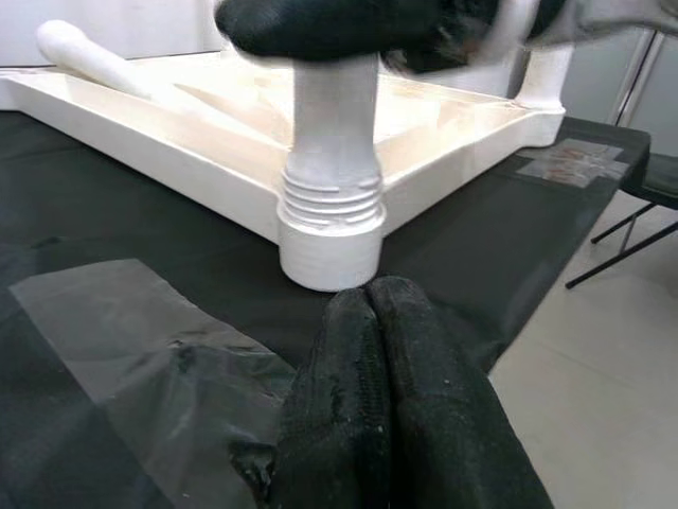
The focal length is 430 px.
Input: Along the camera's optical axis, how much farther is the point at (x=614, y=173) than the point at (x=15, y=479)? Say it as you would aloud.
Output: Twenty-nine centimetres
Input: the depth at the point at (x=89, y=404)? Say it as you would aloud.
Output: Fifteen centimetres
Input: How much distance separates the camera from the point at (x=107, y=489)? Say it as you would aloud.
Output: Twelve centimetres
Input: Estimate the camera's range to the point at (x=542, y=252). Say it as you would aloud.
Output: Twenty-eight centimetres
Input: Under 30 centimetres from the camera, the point at (x=16, y=393)? Yes or no?
Output: Yes
